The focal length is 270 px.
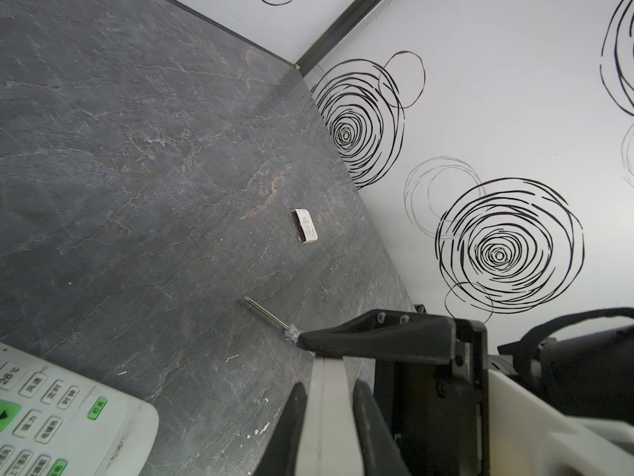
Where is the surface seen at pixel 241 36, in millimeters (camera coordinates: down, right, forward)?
(-398, -157, 579)

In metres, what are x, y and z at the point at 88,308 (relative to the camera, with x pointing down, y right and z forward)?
(0.049, -0.167, 0.204)

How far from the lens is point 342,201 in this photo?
616mm

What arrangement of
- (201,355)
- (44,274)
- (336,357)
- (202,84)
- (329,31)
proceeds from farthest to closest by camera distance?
(329,31), (202,84), (201,355), (44,274), (336,357)

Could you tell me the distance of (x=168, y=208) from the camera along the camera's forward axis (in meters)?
0.283

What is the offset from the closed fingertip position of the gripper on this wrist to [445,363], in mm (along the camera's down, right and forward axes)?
(5, 59, 33)

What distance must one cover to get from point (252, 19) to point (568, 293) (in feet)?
2.984

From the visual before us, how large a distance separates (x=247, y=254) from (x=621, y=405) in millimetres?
328

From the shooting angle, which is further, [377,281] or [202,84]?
[377,281]

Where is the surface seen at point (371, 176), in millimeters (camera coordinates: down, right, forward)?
(-164, 158, 755)

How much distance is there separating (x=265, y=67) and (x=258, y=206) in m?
0.346

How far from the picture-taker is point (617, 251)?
1.758ft

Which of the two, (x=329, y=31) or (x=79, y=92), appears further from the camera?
(x=329, y=31)

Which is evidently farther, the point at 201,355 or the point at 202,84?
the point at 202,84

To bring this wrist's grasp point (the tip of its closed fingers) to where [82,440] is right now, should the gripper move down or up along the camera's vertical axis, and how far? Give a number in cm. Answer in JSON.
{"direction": "down", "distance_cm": 6.0}

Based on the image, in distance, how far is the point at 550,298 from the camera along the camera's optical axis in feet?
2.007

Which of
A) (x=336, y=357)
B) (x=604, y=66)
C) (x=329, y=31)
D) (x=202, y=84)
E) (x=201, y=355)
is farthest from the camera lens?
(x=329, y=31)

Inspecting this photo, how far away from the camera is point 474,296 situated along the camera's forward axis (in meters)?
0.692

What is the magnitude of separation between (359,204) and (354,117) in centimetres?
24.0

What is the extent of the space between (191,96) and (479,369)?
0.424m

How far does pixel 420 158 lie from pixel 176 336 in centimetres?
65.5

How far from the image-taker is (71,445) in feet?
0.524

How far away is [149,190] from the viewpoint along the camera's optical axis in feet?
0.903

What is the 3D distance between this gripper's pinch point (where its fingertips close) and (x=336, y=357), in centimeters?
3.0

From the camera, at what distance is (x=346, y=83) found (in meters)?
0.734

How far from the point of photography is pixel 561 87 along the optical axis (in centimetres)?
52.7

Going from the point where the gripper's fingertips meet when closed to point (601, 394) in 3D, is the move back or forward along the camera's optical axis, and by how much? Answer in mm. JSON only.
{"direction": "forward", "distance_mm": 42}
